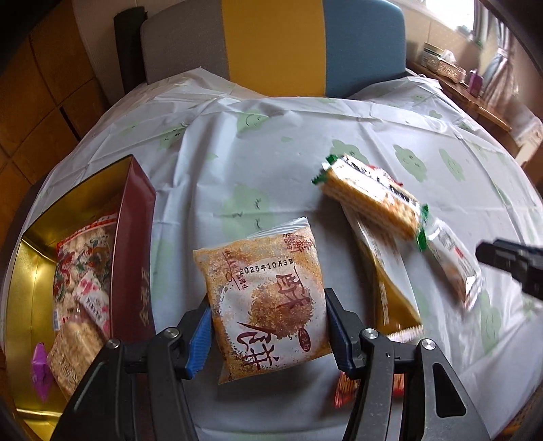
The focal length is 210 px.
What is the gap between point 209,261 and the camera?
10.8cm

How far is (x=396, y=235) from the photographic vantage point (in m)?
0.139

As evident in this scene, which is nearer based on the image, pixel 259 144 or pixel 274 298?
pixel 274 298

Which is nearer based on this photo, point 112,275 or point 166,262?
point 112,275

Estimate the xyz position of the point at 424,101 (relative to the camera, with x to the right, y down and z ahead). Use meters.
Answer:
(0.530, -0.462, 0.449)

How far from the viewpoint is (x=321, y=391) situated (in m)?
0.101

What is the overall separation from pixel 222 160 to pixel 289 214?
0.307ft

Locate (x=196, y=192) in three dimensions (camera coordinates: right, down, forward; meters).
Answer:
(-0.067, -0.040, 0.179)

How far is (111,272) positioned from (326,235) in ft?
0.493

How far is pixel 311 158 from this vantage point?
0.670 ft

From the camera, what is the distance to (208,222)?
16.4cm

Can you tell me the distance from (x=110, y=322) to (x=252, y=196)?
144 millimetres

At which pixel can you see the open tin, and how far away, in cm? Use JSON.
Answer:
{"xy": [136, 237], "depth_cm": 13.3}

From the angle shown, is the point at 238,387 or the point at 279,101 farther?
the point at 279,101

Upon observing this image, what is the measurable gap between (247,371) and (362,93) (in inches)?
35.46

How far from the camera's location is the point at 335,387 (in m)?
0.101

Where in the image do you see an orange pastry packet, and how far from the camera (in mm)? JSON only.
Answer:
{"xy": [265, 299], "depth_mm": 98}

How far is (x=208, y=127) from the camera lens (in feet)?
0.743

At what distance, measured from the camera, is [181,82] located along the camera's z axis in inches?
16.68
